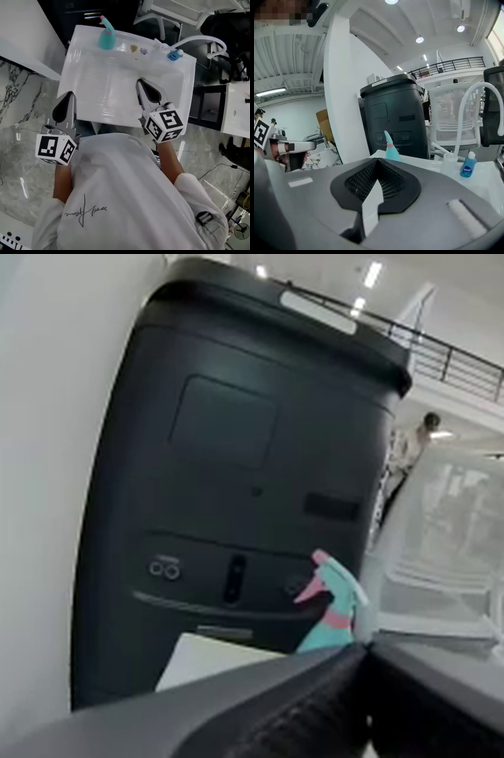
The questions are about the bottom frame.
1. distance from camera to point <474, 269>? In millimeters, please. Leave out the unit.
4405
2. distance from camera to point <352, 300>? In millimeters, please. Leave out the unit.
5481
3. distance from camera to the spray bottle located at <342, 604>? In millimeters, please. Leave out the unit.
387
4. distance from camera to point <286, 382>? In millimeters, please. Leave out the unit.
573
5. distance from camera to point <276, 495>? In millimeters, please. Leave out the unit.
606
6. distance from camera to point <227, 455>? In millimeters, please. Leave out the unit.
579
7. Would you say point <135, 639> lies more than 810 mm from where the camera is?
No.
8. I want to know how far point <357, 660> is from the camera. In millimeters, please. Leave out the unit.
100
